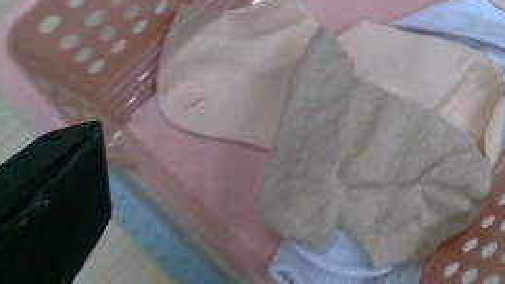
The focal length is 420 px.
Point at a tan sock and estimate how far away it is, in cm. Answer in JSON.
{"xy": [375, 169], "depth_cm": 19.5}
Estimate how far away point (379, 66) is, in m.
0.216
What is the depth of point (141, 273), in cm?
21.2
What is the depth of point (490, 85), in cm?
20.8
